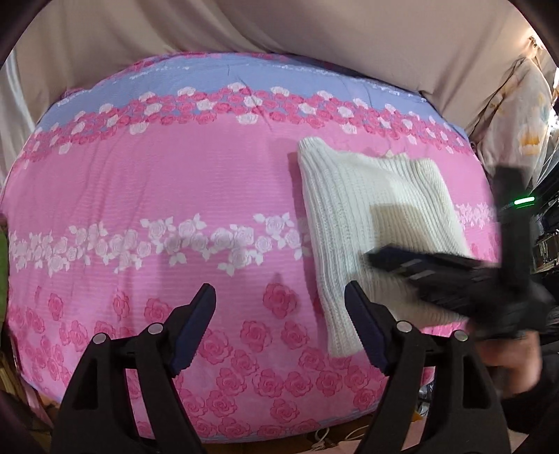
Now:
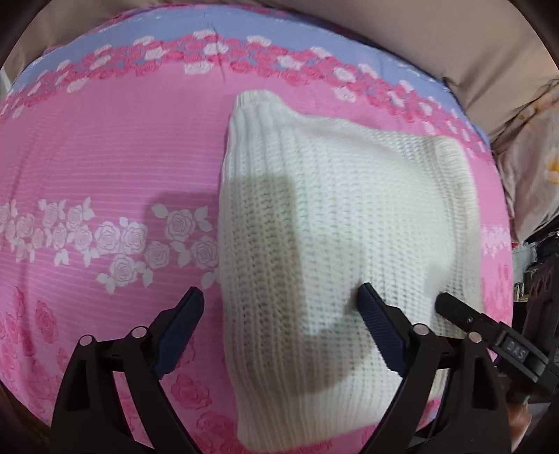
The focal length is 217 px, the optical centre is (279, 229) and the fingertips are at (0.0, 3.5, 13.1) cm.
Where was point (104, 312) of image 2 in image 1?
[229, 289]
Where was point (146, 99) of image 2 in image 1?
[218, 143]
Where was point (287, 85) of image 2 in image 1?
[312, 128]
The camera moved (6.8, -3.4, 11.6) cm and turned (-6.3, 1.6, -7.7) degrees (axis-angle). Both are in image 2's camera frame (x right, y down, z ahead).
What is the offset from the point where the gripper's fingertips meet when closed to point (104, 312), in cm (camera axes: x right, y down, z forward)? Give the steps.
Same point in image 1: (229, 289)
Lens distortion: too large to triangulate
Depth ~ 12.2 cm
Right of the camera ~ -14.0 cm
Down from the camera ~ 6.6 cm
Offset = (right, down, depth) - fingertips = (-14.0, 6.6, 12.2) - (0.0, 3.5, 13.1) = (-14.0, 3.1, -0.9) cm
If I closed now, would that point be between the fingertips? no
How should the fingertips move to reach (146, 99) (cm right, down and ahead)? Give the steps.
Same point in image 1: (218, 143)
Lens distortion: too large to triangulate
Depth ~ 17.7 cm
Right of the camera ~ -15.0 cm
Down from the camera ~ -14.8 cm
Offset = (right, down, depth) - fingertips = (-15.0, -14.8, 17.7) - (0.0, 3.5, 13.1) = (-15.0, -18.3, 4.6) cm
If I closed now, would that point be between the fingertips? no
